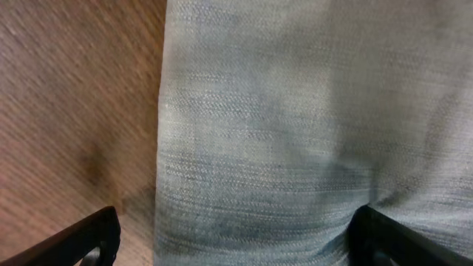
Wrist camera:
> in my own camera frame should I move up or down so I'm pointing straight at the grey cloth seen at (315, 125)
Up
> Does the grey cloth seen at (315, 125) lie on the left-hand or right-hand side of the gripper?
Right
